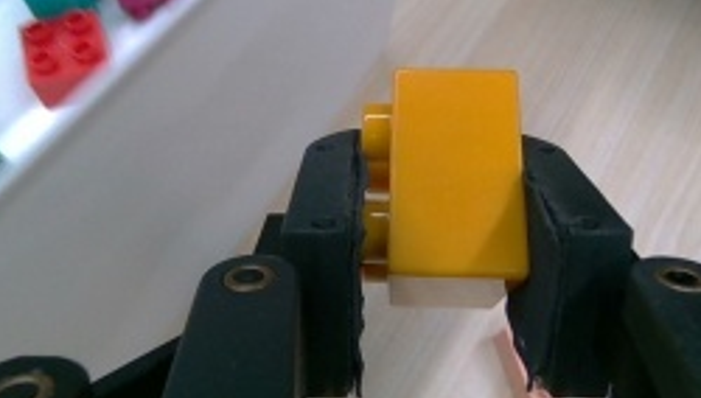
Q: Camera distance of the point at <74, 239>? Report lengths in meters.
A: 0.124
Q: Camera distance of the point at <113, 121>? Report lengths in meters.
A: 0.111
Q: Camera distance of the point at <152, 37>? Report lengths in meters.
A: 0.106
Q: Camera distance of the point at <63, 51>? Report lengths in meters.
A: 0.252
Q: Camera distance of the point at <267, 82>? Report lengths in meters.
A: 0.169
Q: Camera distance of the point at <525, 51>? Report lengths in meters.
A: 0.288
